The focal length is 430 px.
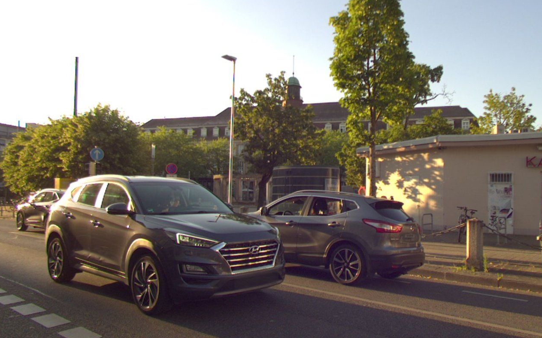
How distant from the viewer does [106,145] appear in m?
28.1

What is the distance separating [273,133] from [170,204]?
15681 mm

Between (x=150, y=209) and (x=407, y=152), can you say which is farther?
(x=407, y=152)

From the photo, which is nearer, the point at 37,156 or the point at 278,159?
the point at 278,159

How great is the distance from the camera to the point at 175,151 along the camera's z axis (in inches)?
3048

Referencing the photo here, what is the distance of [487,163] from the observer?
1736 cm

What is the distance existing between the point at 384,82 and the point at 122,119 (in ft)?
79.5

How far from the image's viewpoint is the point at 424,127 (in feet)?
94.9

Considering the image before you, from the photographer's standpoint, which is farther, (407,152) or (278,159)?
(278,159)

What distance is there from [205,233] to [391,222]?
3417 mm

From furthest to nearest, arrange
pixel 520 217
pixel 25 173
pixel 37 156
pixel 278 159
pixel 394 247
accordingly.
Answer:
pixel 25 173 → pixel 37 156 → pixel 278 159 → pixel 520 217 → pixel 394 247

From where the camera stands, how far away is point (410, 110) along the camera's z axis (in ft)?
37.5

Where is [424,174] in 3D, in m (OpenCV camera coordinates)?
(6.95, 0.22, 19.04)

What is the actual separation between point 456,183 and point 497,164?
5.67 ft

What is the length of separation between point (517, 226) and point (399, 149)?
5.93 m

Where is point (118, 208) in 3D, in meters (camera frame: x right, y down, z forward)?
(-1.87, 0.48, 5.35)

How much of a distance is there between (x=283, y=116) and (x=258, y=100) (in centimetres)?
202

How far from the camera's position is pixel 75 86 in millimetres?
31106

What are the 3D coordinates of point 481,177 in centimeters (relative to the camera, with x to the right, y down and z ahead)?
(876, 35, 1741)

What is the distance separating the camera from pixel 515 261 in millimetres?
9491

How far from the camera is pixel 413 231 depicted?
23.3 ft

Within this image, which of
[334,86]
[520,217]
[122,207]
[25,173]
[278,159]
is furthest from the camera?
[25,173]

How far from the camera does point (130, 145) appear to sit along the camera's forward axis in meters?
31.8
